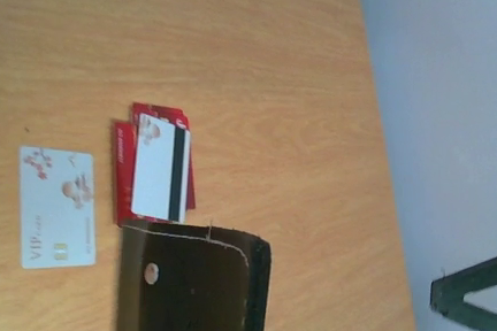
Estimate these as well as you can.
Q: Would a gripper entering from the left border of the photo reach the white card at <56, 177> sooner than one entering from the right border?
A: Yes.
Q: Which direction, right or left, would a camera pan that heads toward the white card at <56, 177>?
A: Left.
